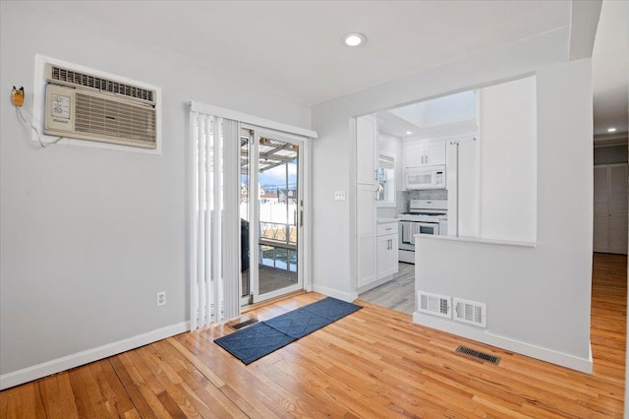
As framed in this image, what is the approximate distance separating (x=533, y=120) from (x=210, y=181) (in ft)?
9.96

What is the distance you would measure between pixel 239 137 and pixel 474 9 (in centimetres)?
236

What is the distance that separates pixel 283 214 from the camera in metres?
3.91

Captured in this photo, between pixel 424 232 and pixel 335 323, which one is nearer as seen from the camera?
pixel 335 323

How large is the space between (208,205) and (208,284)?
813 mm

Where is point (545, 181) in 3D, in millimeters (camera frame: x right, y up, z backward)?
(1863, 225, -2299)

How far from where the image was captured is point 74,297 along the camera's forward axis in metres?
2.20

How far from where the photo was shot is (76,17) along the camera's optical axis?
2.17 m

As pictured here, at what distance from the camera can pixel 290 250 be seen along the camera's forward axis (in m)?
4.01

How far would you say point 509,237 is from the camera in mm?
2611

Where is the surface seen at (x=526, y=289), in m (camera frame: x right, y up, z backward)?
(1.77, -0.67, -2.39)

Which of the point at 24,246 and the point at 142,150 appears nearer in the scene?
the point at 24,246

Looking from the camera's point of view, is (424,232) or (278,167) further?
(424,232)

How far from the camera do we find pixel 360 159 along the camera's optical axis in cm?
403

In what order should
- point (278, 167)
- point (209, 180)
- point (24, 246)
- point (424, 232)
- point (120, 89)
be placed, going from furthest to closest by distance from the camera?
point (424, 232) > point (278, 167) > point (209, 180) > point (120, 89) > point (24, 246)

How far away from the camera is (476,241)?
2645mm

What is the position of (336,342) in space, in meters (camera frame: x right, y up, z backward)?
(0.20, -1.22, -2.62)

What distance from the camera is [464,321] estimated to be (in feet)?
8.89

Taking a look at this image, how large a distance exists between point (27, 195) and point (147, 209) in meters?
0.77

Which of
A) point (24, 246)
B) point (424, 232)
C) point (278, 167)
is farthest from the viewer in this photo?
point (424, 232)

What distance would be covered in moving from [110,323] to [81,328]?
0.19 metres

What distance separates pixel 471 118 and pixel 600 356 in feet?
12.9

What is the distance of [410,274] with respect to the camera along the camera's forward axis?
4.94 metres
